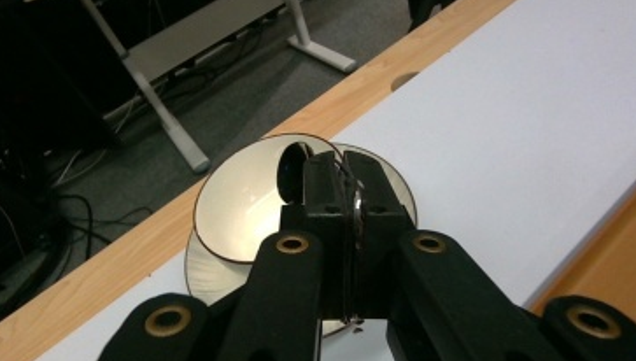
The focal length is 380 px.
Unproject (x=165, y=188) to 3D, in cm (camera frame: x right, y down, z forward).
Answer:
(-58.5, 3.0, 143.8)

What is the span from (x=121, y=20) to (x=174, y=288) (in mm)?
1537

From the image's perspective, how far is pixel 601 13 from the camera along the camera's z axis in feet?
1.37

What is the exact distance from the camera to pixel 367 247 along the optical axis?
0.270 ft

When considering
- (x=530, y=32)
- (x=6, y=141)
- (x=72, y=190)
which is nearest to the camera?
(x=530, y=32)

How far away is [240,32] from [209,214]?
2027 millimetres

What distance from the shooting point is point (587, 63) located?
0.37m

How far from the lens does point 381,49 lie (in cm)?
166.1

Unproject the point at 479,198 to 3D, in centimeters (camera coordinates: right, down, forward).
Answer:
(12.6, 1.4, 30.3)

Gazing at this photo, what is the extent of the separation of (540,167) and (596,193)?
0.136 ft

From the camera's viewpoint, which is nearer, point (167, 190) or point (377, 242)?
point (377, 242)

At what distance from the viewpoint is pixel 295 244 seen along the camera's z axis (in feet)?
0.25

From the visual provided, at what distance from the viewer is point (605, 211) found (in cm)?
27.0

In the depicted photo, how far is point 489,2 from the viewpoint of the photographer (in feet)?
1.74

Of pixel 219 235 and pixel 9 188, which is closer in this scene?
pixel 219 235

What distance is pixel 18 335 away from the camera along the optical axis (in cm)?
35.6

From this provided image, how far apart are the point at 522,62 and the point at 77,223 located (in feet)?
5.17

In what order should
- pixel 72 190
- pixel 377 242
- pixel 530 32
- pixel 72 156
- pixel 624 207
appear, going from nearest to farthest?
1. pixel 377 242
2. pixel 624 207
3. pixel 530 32
4. pixel 72 190
5. pixel 72 156

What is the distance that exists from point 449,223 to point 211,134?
143.2cm

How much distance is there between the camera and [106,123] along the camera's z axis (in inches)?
56.69

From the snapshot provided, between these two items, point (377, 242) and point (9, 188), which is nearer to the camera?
point (377, 242)

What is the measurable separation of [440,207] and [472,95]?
14.4 cm

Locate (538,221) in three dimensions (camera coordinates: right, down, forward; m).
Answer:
(0.158, 0.029, 0.277)
